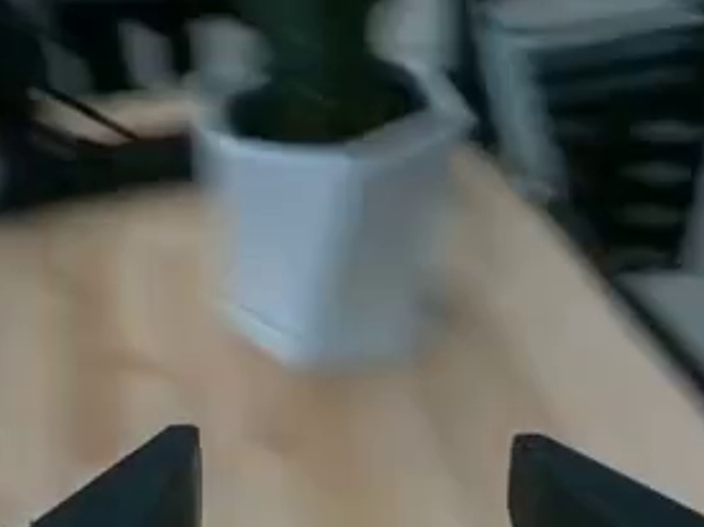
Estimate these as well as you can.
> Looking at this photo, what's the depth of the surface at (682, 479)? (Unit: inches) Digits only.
16
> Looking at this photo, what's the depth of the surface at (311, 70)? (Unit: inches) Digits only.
15
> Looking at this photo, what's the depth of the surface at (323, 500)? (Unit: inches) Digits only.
16
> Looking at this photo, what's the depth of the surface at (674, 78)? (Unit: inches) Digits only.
27
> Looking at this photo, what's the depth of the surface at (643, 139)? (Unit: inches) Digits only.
28
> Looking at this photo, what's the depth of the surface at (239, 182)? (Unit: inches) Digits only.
17
